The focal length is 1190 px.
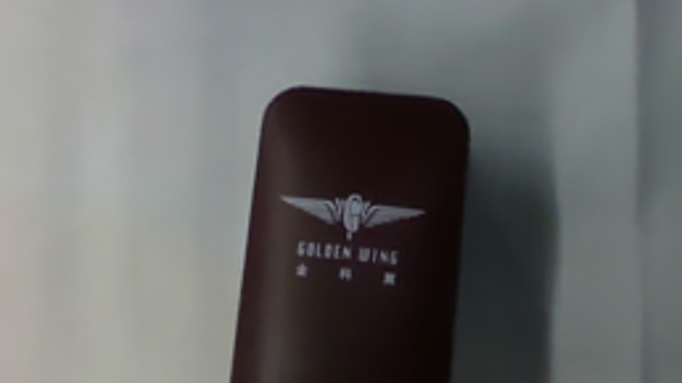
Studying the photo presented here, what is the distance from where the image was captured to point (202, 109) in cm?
30.3

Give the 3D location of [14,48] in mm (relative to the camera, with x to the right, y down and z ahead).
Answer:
(-84, -37, 306)

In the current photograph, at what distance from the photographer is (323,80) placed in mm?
302

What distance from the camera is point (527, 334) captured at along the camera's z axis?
11.66 inches

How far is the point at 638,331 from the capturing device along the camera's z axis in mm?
295

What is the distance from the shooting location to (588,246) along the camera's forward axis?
297mm

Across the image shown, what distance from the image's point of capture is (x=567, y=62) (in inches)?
11.77

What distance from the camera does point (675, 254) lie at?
29.5 cm

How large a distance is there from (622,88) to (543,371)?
73mm

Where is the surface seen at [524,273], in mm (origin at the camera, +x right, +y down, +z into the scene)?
(46, 20, 297)

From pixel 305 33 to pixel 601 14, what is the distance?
2.93 inches

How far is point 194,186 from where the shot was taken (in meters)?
0.302

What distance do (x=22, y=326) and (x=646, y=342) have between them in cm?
15.6

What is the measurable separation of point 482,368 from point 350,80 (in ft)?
0.260

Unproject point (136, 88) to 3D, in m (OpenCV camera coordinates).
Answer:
(-0.052, -0.026, 0.304)

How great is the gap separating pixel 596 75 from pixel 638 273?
1.98 inches

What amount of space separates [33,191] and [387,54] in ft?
0.317

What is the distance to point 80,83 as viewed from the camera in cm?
30.5
